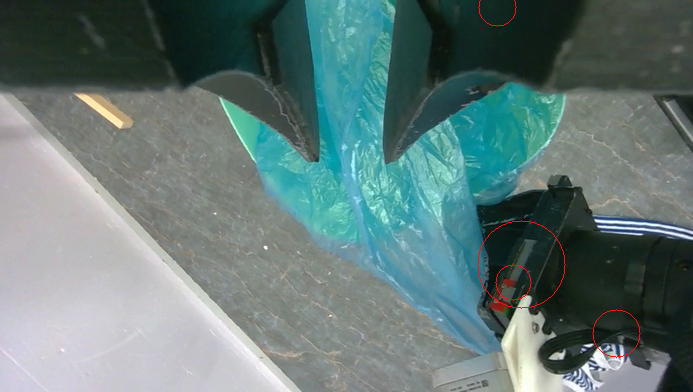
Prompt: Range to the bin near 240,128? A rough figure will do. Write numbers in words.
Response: two hundred fifty-nine millimetres

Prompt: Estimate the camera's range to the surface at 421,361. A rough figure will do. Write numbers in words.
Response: five hundred ninety-two millimetres

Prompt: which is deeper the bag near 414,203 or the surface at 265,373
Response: the surface at 265,373

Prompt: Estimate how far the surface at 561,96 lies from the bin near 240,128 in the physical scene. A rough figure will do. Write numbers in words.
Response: two hundred seventeen millimetres

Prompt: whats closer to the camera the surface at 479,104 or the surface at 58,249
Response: the surface at 479,104

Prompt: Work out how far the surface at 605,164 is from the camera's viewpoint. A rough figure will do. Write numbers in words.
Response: four hundred seventy-one millimetres

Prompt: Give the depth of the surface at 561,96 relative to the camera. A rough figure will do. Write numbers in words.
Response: two hundred twenty-one millimetres

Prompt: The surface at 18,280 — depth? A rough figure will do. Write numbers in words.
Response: four hundred forty-five millimetres

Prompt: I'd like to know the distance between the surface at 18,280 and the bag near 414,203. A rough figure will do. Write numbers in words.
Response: five hundred twenty-eight millimetres

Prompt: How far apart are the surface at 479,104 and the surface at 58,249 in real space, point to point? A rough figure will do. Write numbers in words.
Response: five hundred eighty-eight millimetres

